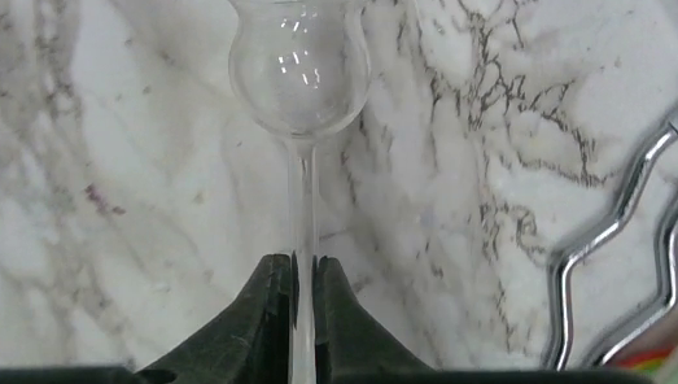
Prompt: distance from the spot at pixel [254, 318] to the spot at pixel [613, 328] (meters)? Round it. Leave out the unit.
Response: 0.12

Prompt: Where along the depth axis is the spot at pixel [253, 372], counting from the camera (meters)? Round it. Leave out the unit.
Response: 0.07

Prompt: Estimate the real-world distance between the spot at pixel [253, 372] and the spot at pixel [393, 279]. Report lengths in meters. Round it. Leave out the unit.
Response: 0.10

Prompt: I wonder if the spot at pixel [254, 318] is further away from the camera than the spot at pixel [113, 153]. Yes or no?
Response: No

Prompt: Not the pixel distance, the real one: how far is the spot at pixel [432, 354] from the spot at pixel [113, 153] (meters)? Round it. Leave out the unit.
Response: 0.12

Prompt: How far away from the viewer does the spot at pixel [432, 354] sit (meters)? Round it. Leave out the unit.
Response: 0.18

Prompt: what is distance of the spot at pixel [613, 328] to the camera
Report lengths in meters. Round it. Leave out the unit.
Response: 0.17

Prompt: Give me the depth of the spot at pixel [62, 310]. Report lengths in meters. Round it. Leave out the unit.
Response: 0.19

